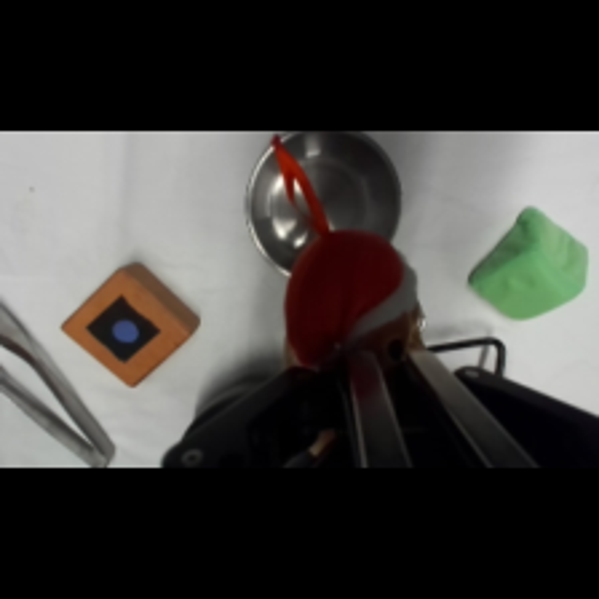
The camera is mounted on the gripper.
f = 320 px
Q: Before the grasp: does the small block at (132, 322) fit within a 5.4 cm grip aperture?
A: No
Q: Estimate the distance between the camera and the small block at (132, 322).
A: 30.5 cm
